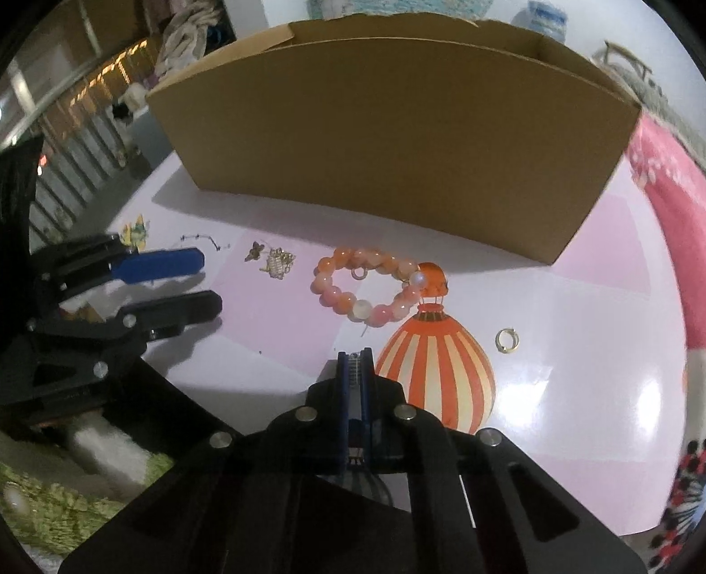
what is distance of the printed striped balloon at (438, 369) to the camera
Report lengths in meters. The printed striped balloon at (438, 369) appears at a camera distance of 0.118 m.
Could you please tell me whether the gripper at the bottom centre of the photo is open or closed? Closed or nearly closed
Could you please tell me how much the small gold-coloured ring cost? I'm sorry, but the photo can't show what the ring cost, so I can't tell.
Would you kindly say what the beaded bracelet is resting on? The beaded bracelet is on the table with the pale pink and white surface.
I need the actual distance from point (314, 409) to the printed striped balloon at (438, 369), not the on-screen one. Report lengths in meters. The distance from point (314, 409) to the printed striped balloon at (438, 369) is 0.065 m.
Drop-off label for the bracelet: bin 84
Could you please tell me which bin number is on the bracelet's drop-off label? The label says the bracelet should go in bin 84.
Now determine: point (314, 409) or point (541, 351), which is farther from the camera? Of point (314, 409) and point (541, 351), the one with the larger depth is point (541, 351).
